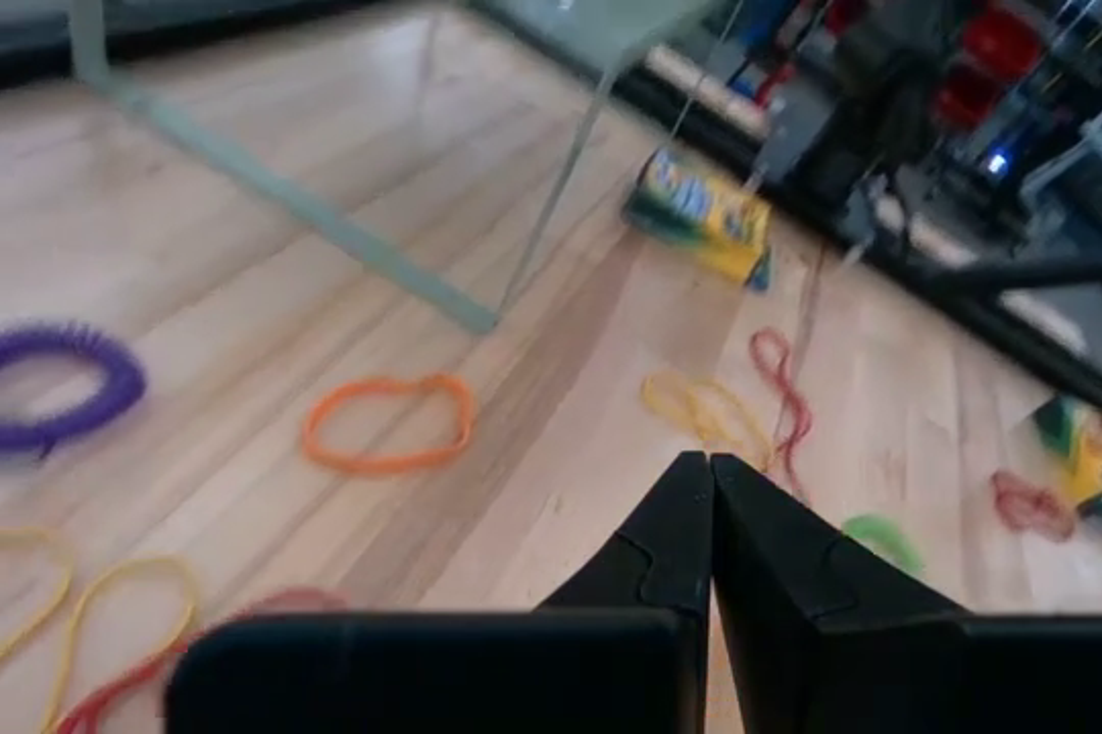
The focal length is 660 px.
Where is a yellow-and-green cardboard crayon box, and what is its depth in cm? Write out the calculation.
Position in the image: (688, 204)
Edge pixels: (637, 179), (768, 250)
Size in pixels = √((768 - 637)² + (250 - 179)²) = 149 px
Actual size ≈ 10.4 cm
Depth = focal length × actual size / size in pixels = 660 × 10.4 / 149 = 46.1 cm
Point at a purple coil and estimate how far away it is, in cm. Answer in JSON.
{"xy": [21, 437], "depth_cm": 20.2}
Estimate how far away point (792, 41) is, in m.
3.35
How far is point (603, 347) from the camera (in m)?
0.36
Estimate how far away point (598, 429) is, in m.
0.32
